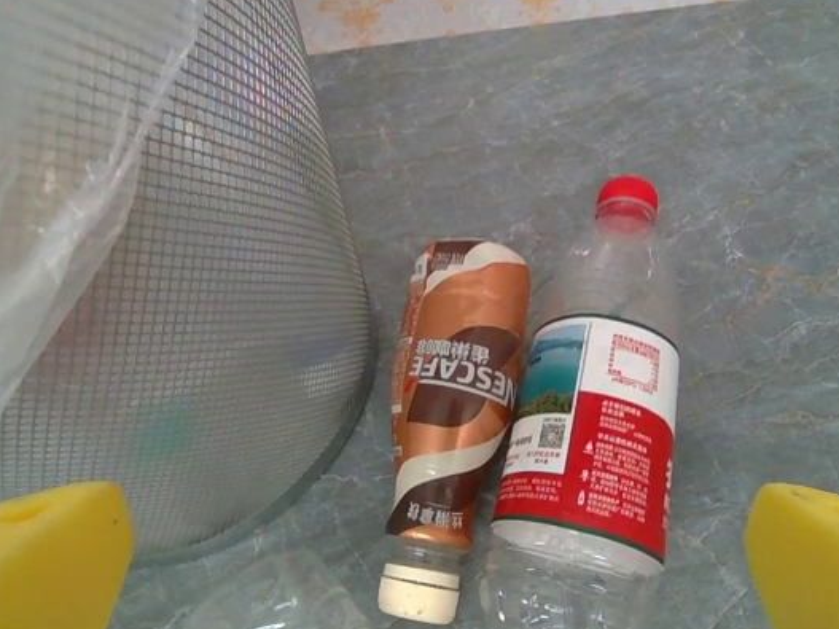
Query: How far must the fingertips go to be at the brown-labelled bottle at pixel 457,395? Use a full sentence.
Result: The distance separating the brown-labelled bottle at pixel 457,395 from the fingertips is 16.9cm.
